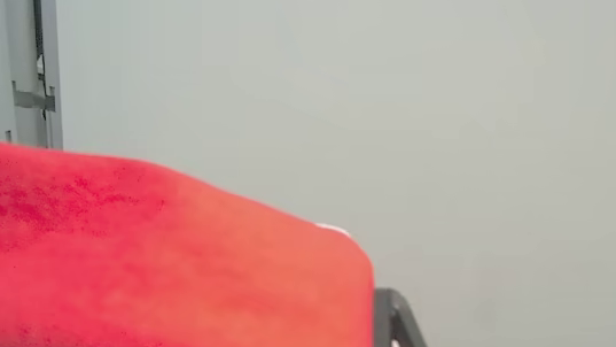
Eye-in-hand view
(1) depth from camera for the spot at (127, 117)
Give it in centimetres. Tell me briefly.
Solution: It's 84.9 cm away.
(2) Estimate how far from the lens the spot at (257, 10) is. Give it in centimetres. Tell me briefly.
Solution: The camera is 72.9 cm from the spot at (257, 10).
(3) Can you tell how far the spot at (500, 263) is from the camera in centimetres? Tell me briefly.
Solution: It's about 65.3 cm away.
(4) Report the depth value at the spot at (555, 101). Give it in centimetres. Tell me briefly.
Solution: It's about 60.8 cm away.
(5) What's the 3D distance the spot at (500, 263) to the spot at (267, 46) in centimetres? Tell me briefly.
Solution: 38.1 cm or so.
